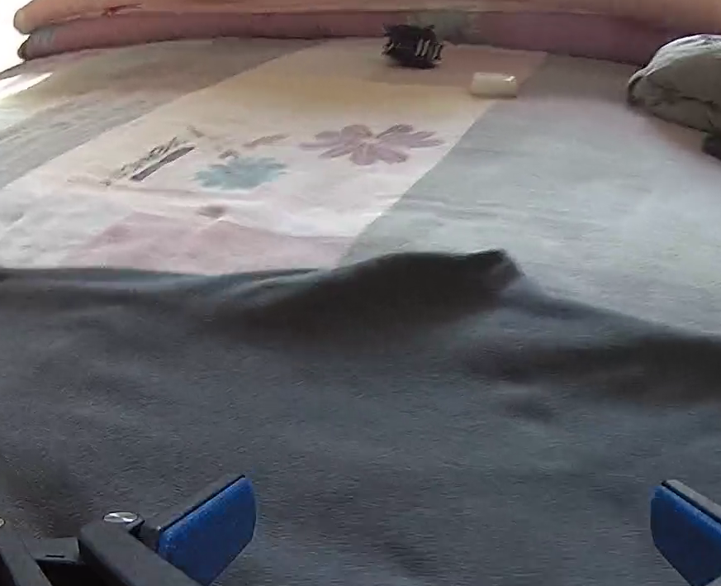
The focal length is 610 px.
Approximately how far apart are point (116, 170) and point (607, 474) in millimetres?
442

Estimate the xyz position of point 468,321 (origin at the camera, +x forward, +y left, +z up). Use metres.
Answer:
(0.247, -0.044, -0.011)

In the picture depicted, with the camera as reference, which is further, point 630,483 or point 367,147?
point 367,147

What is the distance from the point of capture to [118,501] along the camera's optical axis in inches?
7.19

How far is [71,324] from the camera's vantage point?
26.0 centimetres

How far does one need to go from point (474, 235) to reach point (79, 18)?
4.108ft

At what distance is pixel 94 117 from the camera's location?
0.643 meters

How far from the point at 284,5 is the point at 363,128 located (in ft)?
1.833

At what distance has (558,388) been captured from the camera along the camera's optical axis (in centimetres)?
21.5

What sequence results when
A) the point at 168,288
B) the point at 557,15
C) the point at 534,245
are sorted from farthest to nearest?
the point at 557,15, the point at 534,245, the point at 168,288

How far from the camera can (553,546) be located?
0.160m

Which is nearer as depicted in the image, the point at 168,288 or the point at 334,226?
the point at 168,288

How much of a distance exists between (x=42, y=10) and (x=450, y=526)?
150.3cm

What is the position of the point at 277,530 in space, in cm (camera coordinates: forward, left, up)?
(17.3, 2.6, -7.0)

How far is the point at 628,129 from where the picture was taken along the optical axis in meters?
0.501

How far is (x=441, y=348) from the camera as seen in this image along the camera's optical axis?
0.237 m

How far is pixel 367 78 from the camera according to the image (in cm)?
68.1

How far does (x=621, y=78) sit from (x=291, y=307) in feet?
1.988

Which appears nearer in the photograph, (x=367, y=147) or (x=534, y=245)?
(x=534, y=245)

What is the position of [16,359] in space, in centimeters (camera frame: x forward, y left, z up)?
(24.6, 15.6, -2.6)

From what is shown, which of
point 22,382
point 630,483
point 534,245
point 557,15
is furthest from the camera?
point 557,15

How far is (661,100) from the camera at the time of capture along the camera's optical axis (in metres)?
0.527

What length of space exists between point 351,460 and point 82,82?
880 mm
